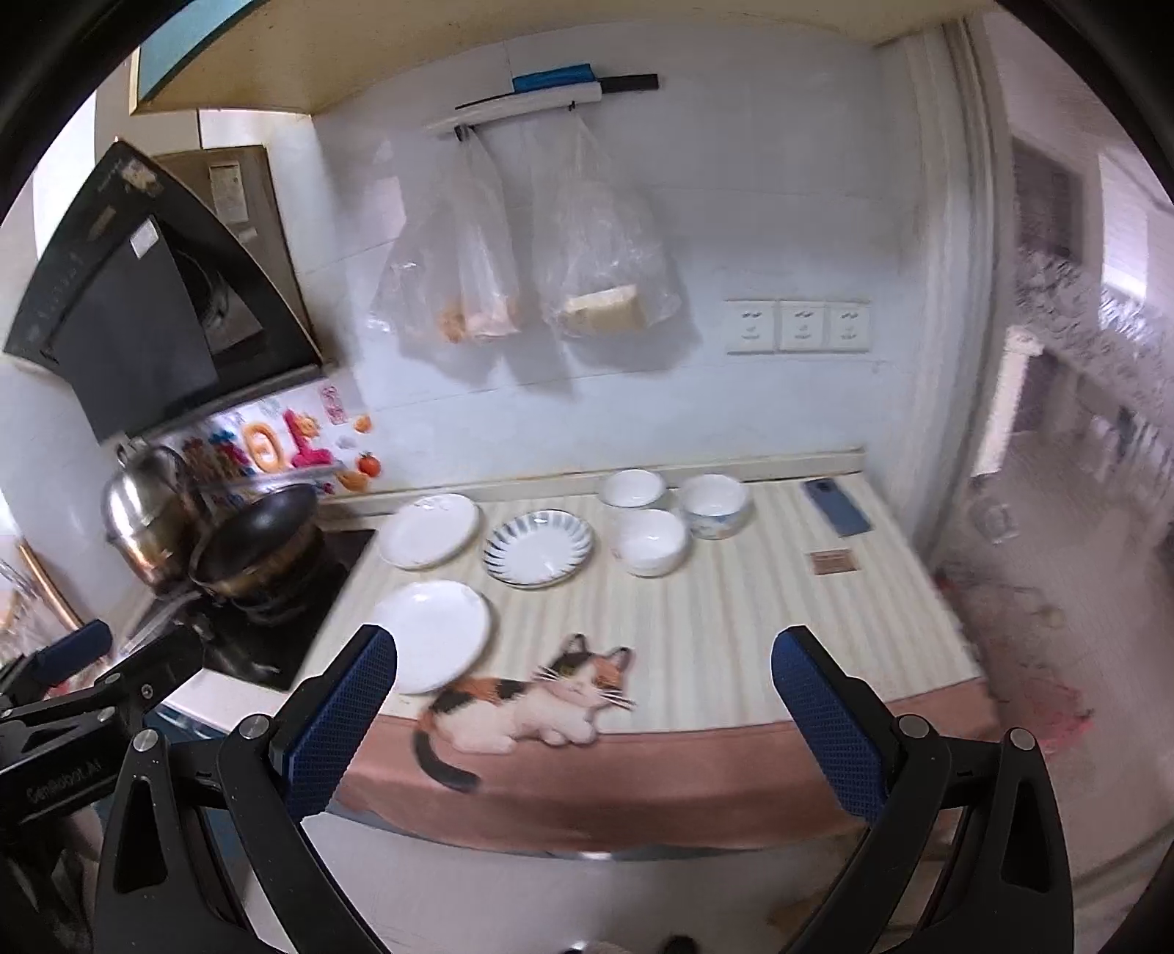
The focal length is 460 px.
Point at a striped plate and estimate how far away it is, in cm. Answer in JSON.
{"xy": [540, 548], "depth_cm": 76.2}
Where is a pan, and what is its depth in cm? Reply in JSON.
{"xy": [263, 538], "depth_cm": 76.0}
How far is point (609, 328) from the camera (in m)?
0.60
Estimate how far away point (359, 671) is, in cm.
9.2
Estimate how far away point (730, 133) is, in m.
0.47
